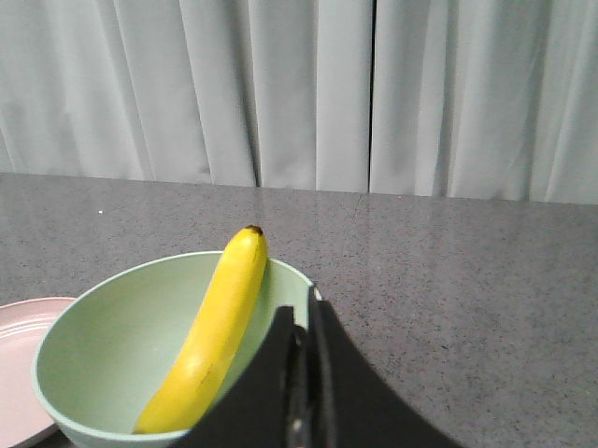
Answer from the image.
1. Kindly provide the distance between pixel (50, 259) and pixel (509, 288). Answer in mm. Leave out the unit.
573
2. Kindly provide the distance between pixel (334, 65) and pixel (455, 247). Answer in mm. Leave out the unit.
321
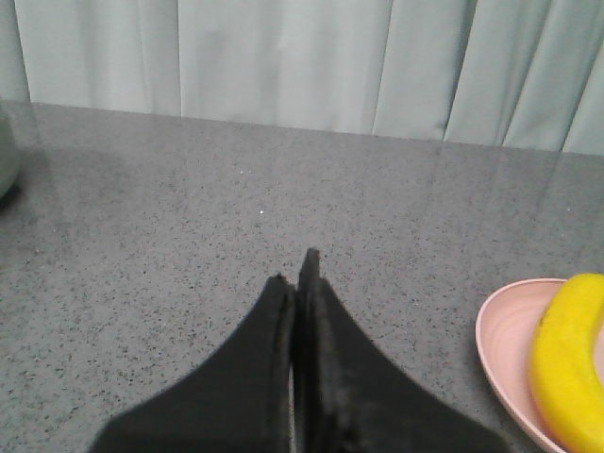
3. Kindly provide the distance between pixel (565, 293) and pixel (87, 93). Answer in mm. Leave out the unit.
738
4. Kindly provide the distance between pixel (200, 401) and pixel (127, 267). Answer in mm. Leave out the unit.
392
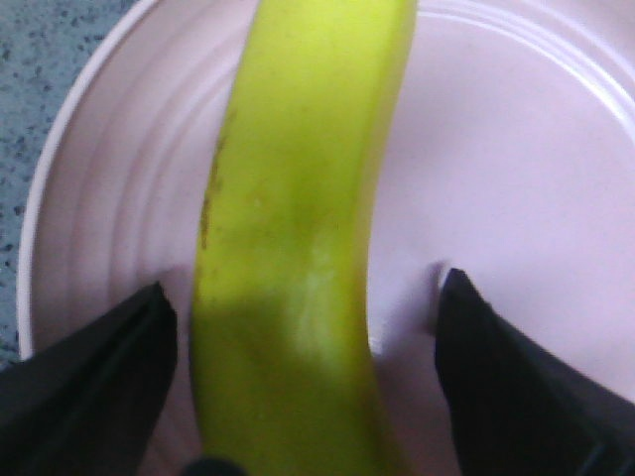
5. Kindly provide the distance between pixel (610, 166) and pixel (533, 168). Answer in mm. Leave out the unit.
23
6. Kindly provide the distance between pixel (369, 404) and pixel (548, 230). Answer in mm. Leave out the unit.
82
